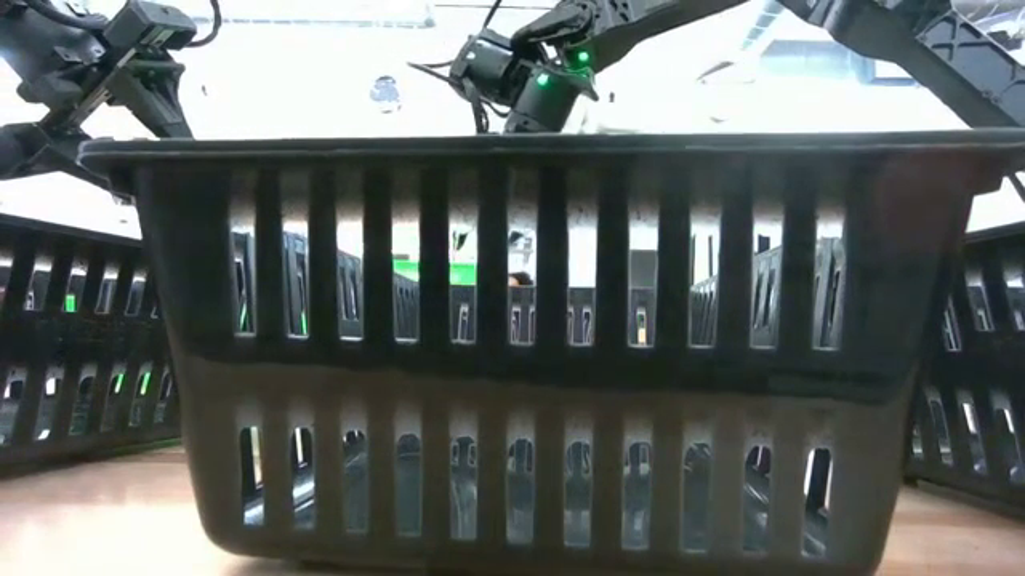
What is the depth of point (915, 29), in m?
0.413
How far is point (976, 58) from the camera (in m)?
0.401
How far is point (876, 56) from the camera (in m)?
0.462
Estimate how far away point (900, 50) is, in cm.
43.5
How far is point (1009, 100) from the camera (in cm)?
39.1
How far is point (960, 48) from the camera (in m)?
0.405
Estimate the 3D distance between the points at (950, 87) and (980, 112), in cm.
3.0
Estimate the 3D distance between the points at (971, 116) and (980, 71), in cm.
3.8
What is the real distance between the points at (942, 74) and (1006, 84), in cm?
4.1
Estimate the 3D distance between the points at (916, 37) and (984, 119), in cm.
8.3
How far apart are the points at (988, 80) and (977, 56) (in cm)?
2.1
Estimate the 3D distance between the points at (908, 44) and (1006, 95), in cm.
7.9
